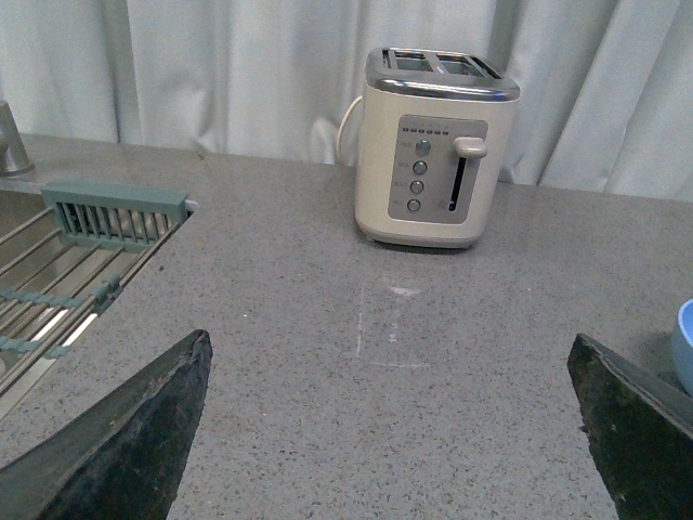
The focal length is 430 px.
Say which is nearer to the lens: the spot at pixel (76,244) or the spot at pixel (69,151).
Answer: The spot at pixel (76,244)
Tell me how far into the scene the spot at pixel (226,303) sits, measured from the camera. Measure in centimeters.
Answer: 41 centimetres
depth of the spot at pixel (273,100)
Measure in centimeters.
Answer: 69 centimetres
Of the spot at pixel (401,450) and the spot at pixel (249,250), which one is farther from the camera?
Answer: The spot at pixel (249,250)
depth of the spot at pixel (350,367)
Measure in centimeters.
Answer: 35 centimetres
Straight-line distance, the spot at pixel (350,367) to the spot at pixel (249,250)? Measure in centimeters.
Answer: 21 centimetres
